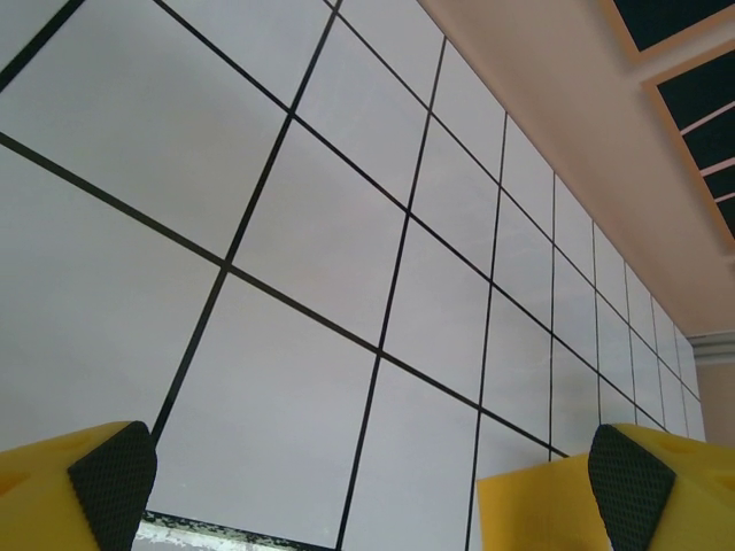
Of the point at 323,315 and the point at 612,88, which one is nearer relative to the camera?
the point at 323,315

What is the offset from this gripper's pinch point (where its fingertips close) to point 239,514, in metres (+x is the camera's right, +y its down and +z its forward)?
(-0.052, 0.061, 0.087)

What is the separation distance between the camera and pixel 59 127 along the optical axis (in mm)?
168

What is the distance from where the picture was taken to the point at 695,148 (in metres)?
0.485

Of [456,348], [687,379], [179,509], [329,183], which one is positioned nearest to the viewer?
[179,509]

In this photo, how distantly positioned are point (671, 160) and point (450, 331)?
15.12 inches

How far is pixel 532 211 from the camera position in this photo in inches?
17.25

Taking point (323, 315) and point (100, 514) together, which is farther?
point (323, 315)

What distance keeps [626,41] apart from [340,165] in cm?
32.0

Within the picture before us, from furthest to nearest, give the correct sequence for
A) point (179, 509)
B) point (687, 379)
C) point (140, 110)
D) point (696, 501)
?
1. point (687, 379)
2. point (140, 110)
3. point (179, 509)
4. point (696, 501)

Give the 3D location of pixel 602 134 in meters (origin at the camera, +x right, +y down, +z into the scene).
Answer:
(0.257, -0.155, 0.488)

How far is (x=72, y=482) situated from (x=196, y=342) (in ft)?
0.383

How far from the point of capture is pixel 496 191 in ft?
1.301

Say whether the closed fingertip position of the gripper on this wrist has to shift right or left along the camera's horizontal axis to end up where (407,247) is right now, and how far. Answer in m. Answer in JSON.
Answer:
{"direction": "right", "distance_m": 0.025}

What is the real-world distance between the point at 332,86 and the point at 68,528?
26.3cm

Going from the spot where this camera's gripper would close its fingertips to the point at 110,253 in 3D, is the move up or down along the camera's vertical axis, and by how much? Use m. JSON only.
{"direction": "up", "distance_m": 0.044}

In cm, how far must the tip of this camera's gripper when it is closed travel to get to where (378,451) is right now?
15.5

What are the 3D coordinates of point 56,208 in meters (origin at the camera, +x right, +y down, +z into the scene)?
(-0.111, -0.025, 0.161)

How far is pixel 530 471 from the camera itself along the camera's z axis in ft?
0.966

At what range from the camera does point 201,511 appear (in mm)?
171

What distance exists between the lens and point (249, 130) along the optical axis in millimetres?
228

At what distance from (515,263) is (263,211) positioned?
24.6cm

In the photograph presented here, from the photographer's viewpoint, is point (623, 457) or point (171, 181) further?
point (171, 181)

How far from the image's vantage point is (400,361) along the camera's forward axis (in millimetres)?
265

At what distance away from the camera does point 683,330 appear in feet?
2.597

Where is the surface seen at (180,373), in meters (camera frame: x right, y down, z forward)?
(-0.073, 0.038, 0.178)
